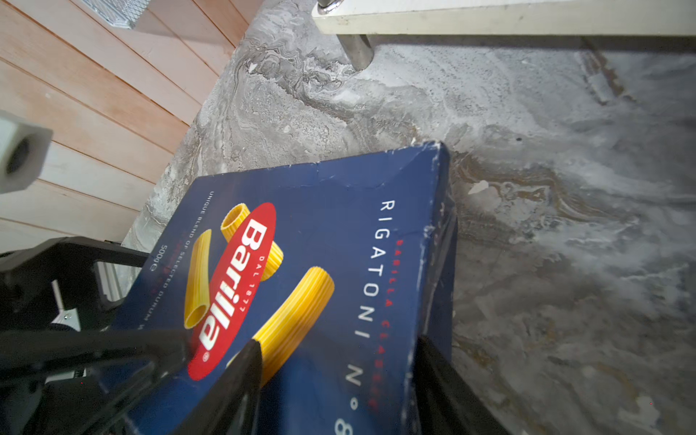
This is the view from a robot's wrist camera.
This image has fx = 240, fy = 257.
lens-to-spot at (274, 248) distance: 13 cm.
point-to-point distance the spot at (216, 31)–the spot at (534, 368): 65 cm.
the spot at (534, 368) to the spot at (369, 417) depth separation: 5 cm.
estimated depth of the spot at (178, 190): 39 cm.
